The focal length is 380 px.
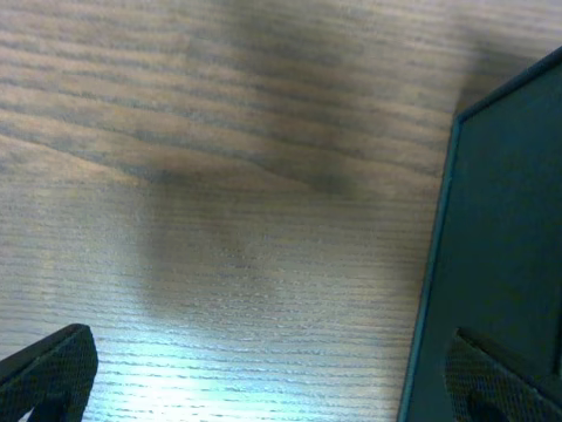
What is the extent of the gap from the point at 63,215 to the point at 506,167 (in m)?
0.198

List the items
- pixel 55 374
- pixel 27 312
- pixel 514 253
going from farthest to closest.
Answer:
pixel 27 312
pixel 514 253
pixel 55 374

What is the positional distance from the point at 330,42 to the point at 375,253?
11.7 centimetres

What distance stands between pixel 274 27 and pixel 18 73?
13.4cm

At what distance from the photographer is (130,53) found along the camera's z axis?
0.634 feet

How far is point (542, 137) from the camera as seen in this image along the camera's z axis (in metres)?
0.141

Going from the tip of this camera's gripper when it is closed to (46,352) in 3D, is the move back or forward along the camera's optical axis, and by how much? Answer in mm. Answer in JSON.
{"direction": "back", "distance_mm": 19}

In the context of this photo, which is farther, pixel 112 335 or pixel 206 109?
pixel 206 109

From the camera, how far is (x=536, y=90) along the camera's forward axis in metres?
0.151

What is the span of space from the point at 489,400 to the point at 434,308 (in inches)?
4.39

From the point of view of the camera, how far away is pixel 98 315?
174 mm

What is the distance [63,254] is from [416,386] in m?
0.179

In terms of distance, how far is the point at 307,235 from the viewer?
194 millimetres

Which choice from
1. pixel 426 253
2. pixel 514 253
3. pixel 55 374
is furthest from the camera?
pixel 426 253

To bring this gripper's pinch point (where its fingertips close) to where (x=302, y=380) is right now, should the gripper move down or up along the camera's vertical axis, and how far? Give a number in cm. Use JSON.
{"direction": "down", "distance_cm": 4.8}

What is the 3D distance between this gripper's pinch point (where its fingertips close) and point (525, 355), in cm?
8.9

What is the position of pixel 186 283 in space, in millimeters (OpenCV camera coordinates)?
(-46, 35, 182)

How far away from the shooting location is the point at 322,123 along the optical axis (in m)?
0.203

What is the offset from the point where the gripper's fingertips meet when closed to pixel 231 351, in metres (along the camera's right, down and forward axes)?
(-0.020, 0.033, 0.086)

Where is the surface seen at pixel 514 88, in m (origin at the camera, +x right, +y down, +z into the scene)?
(0.099, -0.052, 0.164)

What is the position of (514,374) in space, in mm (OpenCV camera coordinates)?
(42, 30, 70)

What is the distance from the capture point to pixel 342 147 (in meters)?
0.203

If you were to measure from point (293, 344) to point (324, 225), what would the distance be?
0.060m

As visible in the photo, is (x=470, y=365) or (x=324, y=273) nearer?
(x=470, y=365)

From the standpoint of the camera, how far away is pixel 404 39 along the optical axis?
0.217 metres

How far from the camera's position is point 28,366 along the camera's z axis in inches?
2.78
